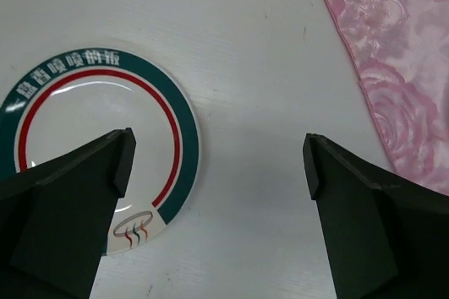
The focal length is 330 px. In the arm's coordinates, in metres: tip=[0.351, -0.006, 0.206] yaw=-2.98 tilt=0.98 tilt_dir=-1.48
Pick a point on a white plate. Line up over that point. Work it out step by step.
White plate: at (95, 125)
Going straight down, the gripper lands at: (205, 135)
Error right in the image ~ -0.110 m
Error up in the image ~ 0.009 m
Image right, in the arm's axes = (cos(yaw), sin(yaw)) = (cos(-2.98), sin(-2.98)) = (-0.987, -0.161)
Image up, in the arm's axes = (-sin(yaw), cos(yaw)) = (0.161, -0.987)
Move = error right * image right + error up * image up = -0.110 * (-0.987, -0.161) + 0.009 * (0.161, -0.987) = (0.110, 0.009) m
New position = tip + move = (0.351, -0.006) + (0.110, 0.009) = (0.461, 0.003) m
Distance to move = sqrt(0.110**2 + 0.009**2) = 0.110 m
Lined up already (within 0.02 m)? 0.110 >= 0.02, so no
